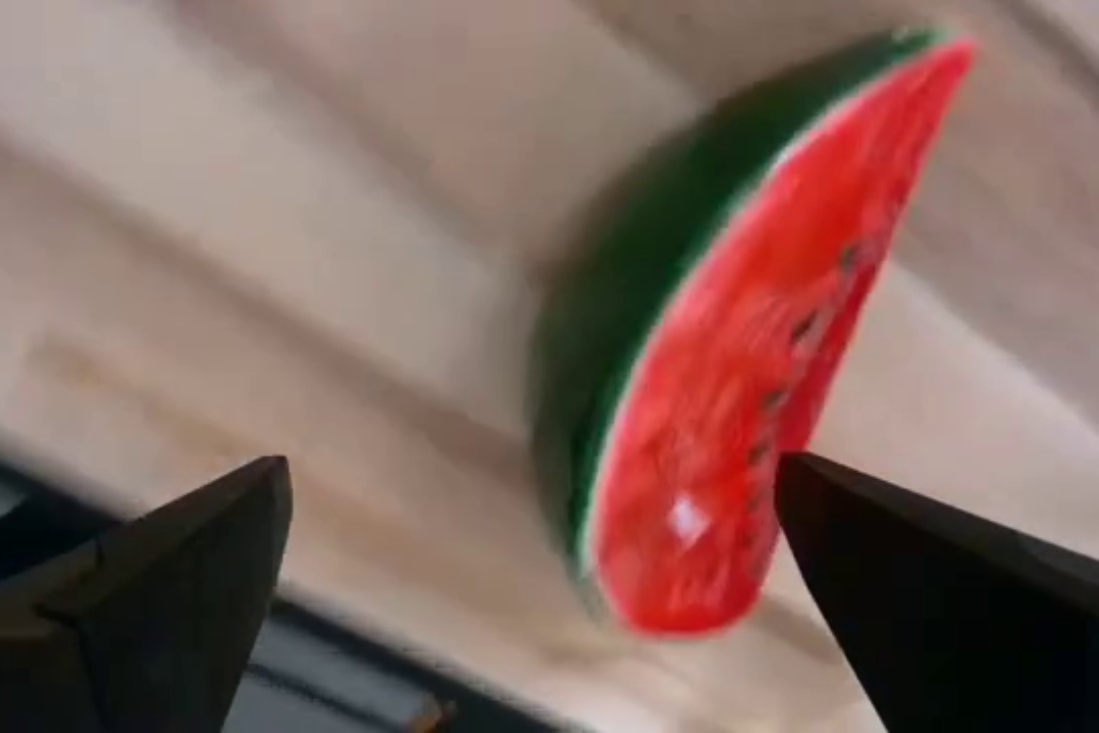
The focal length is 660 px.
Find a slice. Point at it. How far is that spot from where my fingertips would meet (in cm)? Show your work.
Where the fingertips would meet: pixel (544, 478), depth ~ 10.9 cm
Slice: pixel (735, 387), depth ~ 14.2 cm
Forward = object depth - fingertip depth = 14.2 - 10.9 = 3.3 cm
Right of the fingertips ~ 4.5 cm
Down from the fingertips ~ -1.4 cm
Total distance = sqrt(forward**2 + right**2 + down**2) = sqrt(3.3**2 + 4.5**2 + (-1.4)**2) = 5.8 cm
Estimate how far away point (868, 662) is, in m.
0.085
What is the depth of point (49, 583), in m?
0.063
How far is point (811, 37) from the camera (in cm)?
11.5
